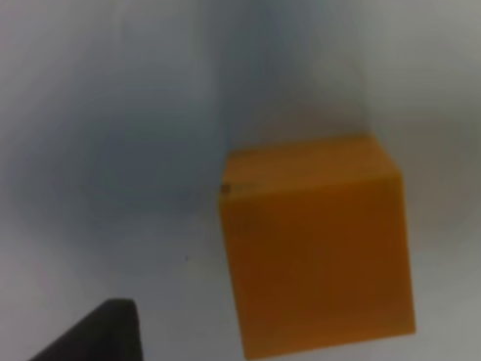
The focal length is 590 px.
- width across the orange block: 4.1 centimetres
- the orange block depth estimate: 13.4 centimetres
